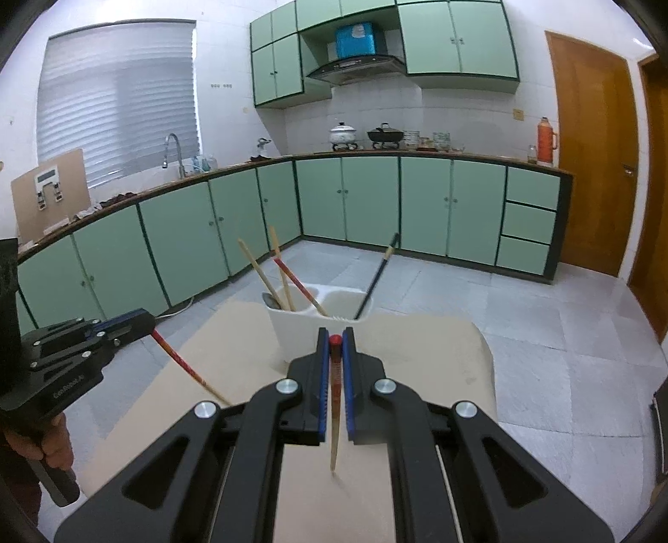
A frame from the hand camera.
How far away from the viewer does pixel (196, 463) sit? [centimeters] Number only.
4.3
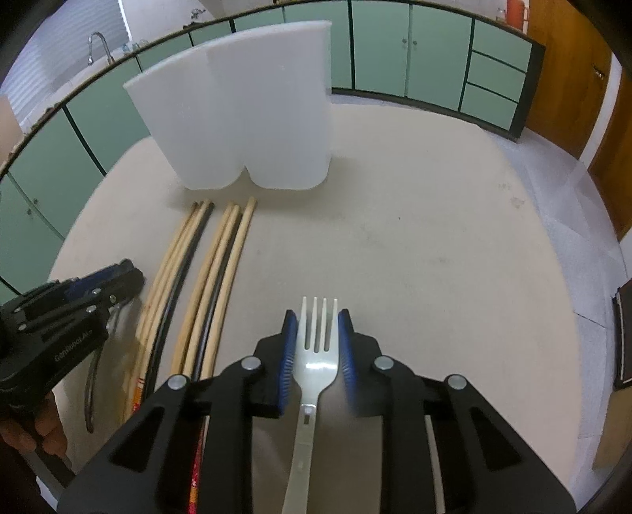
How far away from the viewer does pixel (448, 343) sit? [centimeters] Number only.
10.9
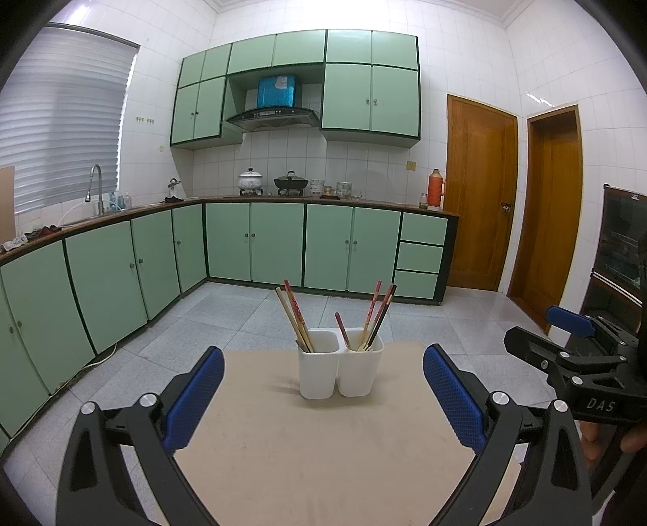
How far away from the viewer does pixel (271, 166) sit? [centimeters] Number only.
225.1
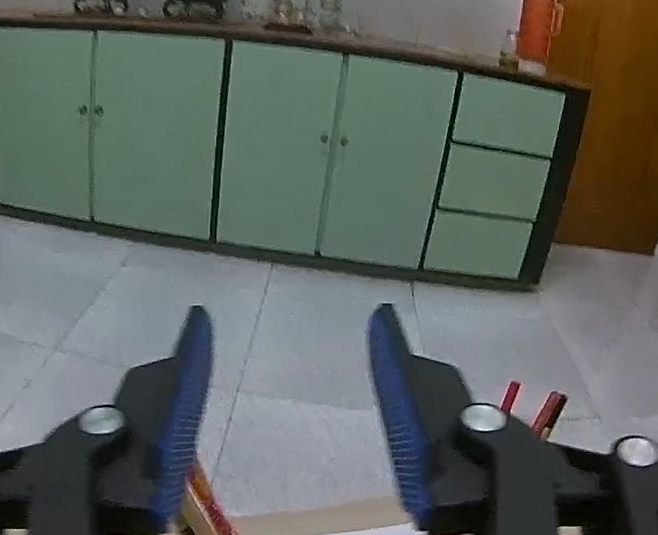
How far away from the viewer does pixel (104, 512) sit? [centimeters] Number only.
6.9
